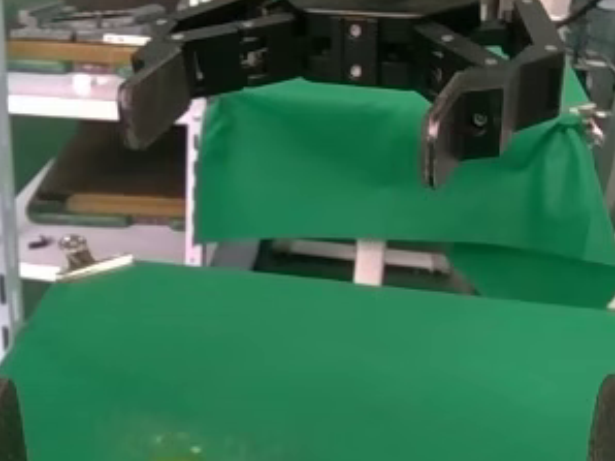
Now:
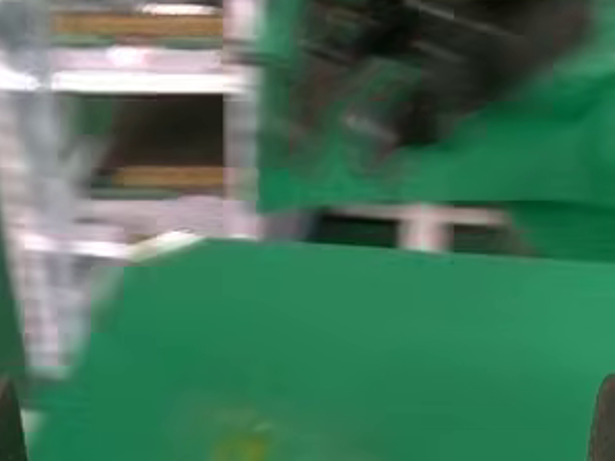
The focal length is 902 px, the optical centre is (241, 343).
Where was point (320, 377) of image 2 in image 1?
[264, 401]
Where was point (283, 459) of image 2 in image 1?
out of view
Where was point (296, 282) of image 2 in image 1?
[243, 307]
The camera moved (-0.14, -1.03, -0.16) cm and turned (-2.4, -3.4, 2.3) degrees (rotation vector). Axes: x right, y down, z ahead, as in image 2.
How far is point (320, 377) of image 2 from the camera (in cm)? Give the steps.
Match in image 1: (264, 401)
Lens distortion: small
Without the rotation = (264, 401) rotated by (2.4, 3.4, -2.3) degrees = (319, 361)
Disparity in y = 361 - 377 = -16 px
Pixels from centre = 361 - 343 = 18 px
Depth = (focal length · move down - pixels from centre · move ahead) / disparity = (902 · (-1.03) - 18 · (-0.16)) / (-16) = (-929.06 - (-2.88)) / (-16) = -926.18 / (-16) = 57.9 cm
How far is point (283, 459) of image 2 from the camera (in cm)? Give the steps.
Match in image 1: out of view, so can't triangulate
Estimated depth ≈ 52.9 cm
